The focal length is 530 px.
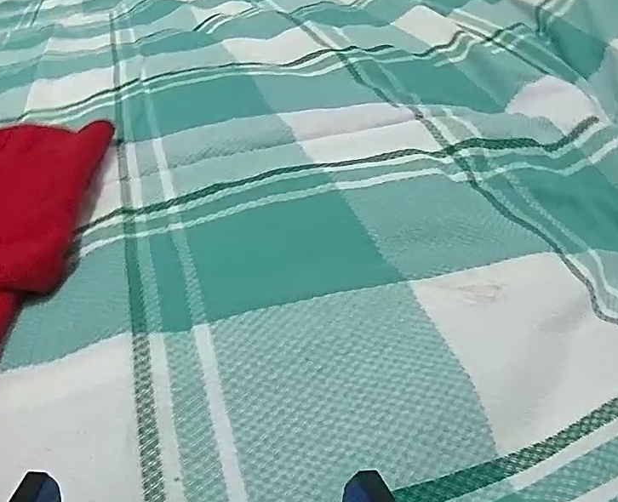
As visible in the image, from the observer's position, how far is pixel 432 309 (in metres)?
0.18

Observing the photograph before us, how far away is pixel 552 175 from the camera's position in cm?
26.2

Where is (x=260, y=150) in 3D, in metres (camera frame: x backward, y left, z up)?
(-0.274, 0.024, 0.054)

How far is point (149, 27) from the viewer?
1.680 feet

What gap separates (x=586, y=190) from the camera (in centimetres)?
25.5

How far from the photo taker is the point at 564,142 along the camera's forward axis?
0.958 feet

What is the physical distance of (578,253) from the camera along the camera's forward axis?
0.21 metres

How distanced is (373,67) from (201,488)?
0.33m

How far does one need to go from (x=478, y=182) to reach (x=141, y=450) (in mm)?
197

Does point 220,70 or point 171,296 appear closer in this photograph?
point 171,296

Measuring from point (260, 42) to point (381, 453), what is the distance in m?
0.38

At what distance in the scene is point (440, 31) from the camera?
43.1 centimetres

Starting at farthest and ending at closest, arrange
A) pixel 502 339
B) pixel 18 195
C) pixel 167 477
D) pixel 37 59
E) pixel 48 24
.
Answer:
pixel 48 24 > pixel 37 59 > pixel 18 195 > pixel 502 339 > pixel 167 477

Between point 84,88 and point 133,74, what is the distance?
4.0cm

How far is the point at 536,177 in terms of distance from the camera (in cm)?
25.8

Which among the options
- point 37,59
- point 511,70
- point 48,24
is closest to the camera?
point 511,70

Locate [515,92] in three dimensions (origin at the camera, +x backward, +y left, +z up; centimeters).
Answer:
(-35.1, -15.3, 11.8)

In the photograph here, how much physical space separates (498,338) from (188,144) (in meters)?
0.20

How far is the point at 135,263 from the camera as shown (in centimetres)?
19.8

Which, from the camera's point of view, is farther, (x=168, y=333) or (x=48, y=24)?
(x=48, y=24)

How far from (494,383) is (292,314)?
0.07m

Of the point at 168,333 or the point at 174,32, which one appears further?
the point at 174,32

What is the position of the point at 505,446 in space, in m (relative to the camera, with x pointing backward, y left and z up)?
(-0.134, -0.058, -0.052)
